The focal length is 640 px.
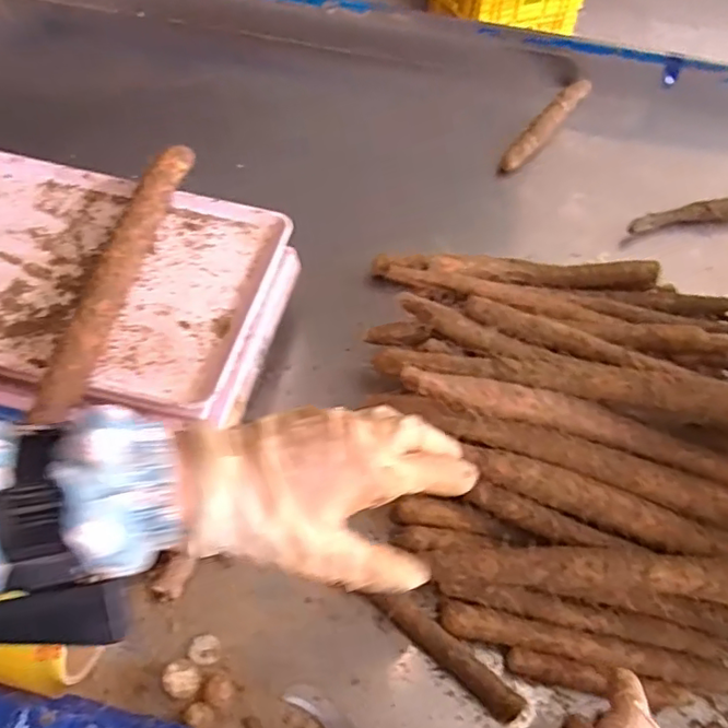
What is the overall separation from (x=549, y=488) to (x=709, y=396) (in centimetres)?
15.0

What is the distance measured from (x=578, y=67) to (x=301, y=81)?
0.480 meters

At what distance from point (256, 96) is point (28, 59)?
423 mm

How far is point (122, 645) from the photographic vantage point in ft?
1.624

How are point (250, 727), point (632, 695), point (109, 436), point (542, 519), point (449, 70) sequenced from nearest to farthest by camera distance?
point (109, 436) < point (632, 695) < point (250, 727) < point (542, 519) < point (449, 70)

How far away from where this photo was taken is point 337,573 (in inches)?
12.35

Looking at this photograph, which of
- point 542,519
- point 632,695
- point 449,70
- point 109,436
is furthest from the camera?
point 449,70

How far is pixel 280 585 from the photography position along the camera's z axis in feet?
1.739

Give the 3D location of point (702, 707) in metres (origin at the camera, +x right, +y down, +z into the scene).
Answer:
(0.267, 0.271, 0.504)

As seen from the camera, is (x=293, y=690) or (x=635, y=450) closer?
(x=293, y=690)

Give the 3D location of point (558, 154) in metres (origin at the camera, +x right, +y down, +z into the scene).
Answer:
(0.286, -0.309, 0.943)

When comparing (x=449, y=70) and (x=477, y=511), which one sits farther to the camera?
(x=449, y=70)

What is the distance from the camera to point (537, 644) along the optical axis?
0.497 metres

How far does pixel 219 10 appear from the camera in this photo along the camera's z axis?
108.7 centimetres

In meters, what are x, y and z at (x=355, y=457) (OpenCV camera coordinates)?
(-0.004, 0.046, 0.318)

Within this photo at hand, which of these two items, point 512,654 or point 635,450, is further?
point 635,450

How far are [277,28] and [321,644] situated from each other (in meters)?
0.998

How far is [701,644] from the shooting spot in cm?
50.8

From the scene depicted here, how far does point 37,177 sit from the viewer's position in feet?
2.062

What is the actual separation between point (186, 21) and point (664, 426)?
3.355 feet

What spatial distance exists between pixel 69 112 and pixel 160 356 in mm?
937

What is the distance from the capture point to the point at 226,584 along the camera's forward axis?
53.2 cm

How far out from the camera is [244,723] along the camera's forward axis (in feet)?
1.536
